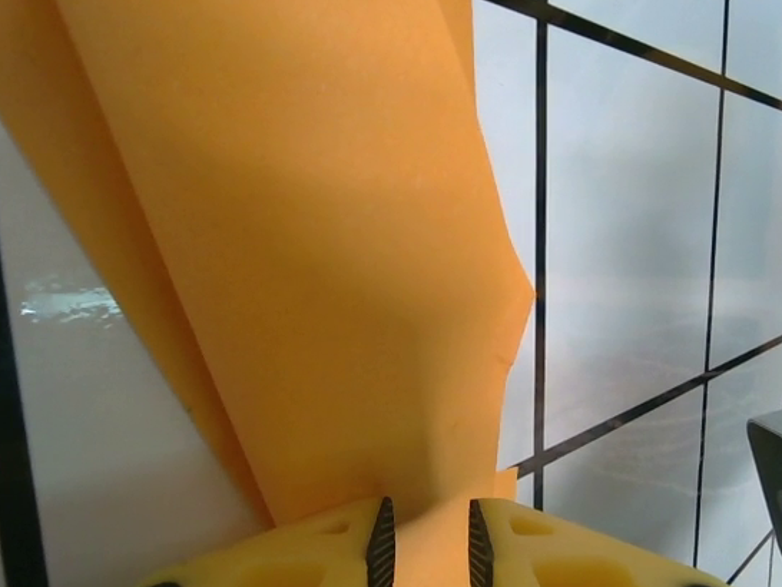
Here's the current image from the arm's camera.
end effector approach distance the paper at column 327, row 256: 11 millimeters
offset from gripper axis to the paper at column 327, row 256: Left: 16 millimeters, then up: 43 millimeters
